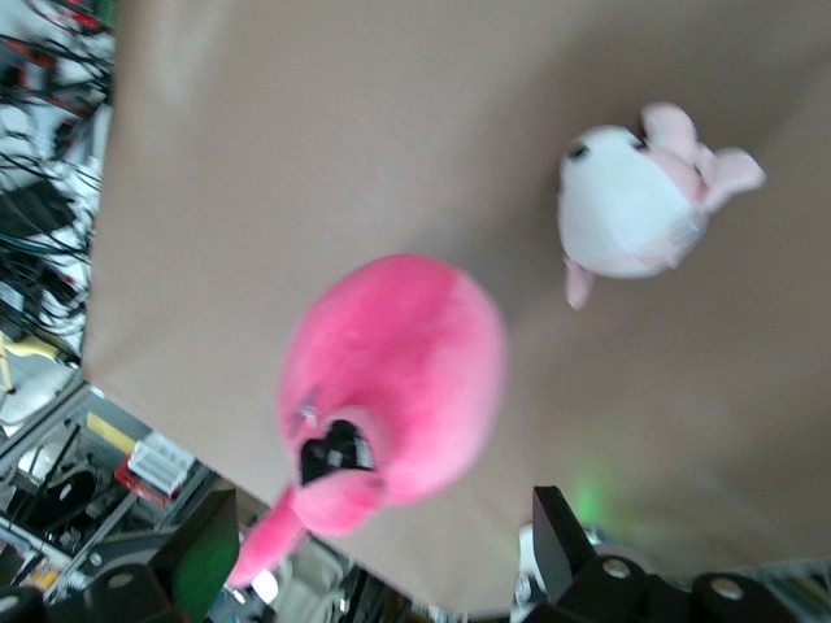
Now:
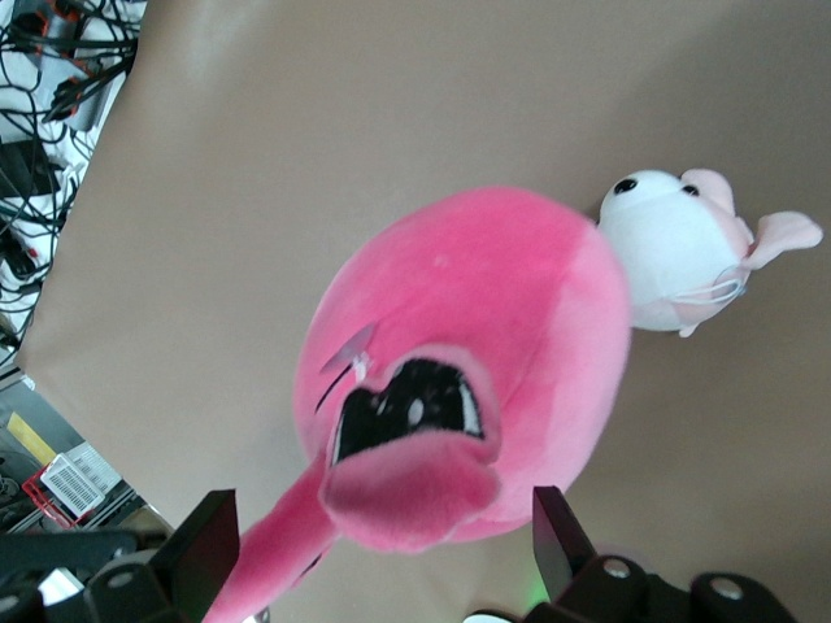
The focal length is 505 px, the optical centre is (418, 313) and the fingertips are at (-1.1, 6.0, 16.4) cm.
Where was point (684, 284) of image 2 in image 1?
[644, 237]
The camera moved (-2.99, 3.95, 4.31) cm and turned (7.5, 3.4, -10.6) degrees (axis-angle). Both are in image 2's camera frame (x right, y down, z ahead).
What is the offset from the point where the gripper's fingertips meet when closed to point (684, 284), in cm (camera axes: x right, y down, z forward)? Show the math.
In image 1: (644, 237)
Lens distortion: small
With the camera's turn undone = (644, 237) rotated by (-7.5, -3.4, 10.6) degrees = (612, 343)
Shift in x = 612 - 684 = -72 px
Pixels from centre = 612 - 418 = 194 px
Depth = (focal length × move right - pixels from centre × move ahead) / shift = (505 × (-2.99) - 194 × 4.31) / (-72) = (-1509.95 - 836.14) / (-72) = -2346.09 / (-72) = 32.6 cm
Right of the camera ≈ 17.4 cm
Down from the camera ≈ -1.9 cm
From the fingertips = (right, down, depth) - fingertips = (17.4, -1.9, 32.6) - (-1.1, 6.0, 16.4) = (18.5, -7.9, 16.2) cm
Between the fingers? no
